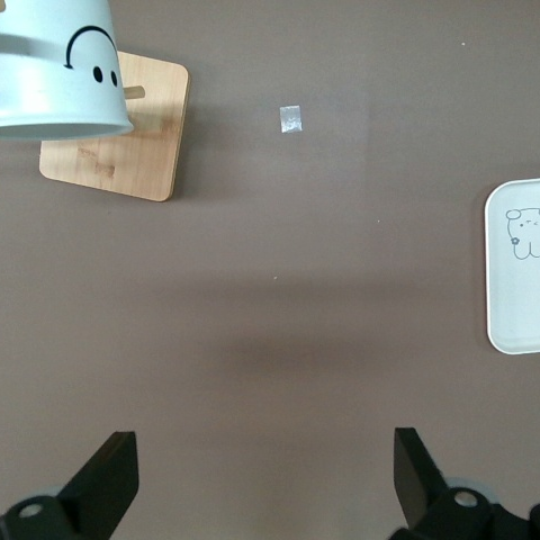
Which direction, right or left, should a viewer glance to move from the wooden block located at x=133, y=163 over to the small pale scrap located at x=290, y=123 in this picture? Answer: Right
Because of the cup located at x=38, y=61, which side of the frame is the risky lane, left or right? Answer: Left
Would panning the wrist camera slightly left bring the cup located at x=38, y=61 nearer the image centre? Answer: Yes
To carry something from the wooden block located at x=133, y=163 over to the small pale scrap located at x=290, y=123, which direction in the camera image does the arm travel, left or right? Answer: Right
